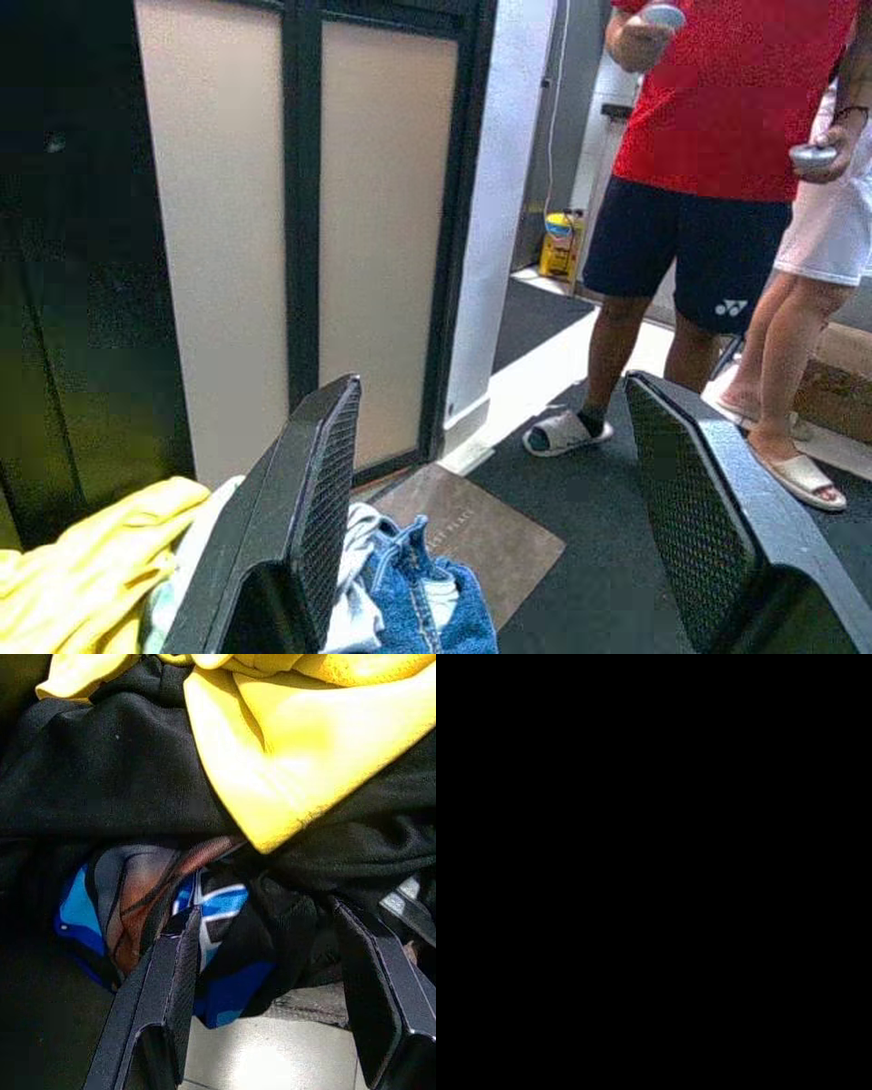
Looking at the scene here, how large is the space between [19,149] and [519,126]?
949 millimetres

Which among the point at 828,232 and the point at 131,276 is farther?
the point at 828,232

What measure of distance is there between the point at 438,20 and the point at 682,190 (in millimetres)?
547

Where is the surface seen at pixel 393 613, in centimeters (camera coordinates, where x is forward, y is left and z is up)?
(32.3, 2.4, -17.1)

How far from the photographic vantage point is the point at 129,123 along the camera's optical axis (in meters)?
0.360

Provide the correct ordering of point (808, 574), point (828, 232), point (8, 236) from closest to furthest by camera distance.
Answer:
point (808, 574) → point (8, 236) → point (828, 232)

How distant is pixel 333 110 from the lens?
0.820 meters

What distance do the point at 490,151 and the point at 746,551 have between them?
3.517 feet

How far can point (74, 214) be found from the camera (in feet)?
1.153

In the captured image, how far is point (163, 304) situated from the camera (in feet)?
1.377

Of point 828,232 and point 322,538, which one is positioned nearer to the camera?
point 322,538

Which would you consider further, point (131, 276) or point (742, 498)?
point (131, 276)

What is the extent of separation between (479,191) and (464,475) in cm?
64.6

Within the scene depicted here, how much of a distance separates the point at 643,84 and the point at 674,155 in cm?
15.8

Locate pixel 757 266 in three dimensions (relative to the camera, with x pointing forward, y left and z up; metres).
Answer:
(1.058, -0.626, 0.111)

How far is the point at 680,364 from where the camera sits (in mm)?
1231

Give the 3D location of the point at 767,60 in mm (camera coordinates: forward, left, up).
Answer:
(912, -555, 441)

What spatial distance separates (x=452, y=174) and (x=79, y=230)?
29.87 inches

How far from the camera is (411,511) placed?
1161 millimetres

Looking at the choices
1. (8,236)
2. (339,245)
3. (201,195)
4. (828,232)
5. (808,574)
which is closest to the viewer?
(808,574)

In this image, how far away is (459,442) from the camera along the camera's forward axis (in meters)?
1.376

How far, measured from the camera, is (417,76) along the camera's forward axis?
905 millimetres

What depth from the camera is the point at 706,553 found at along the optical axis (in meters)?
0.077
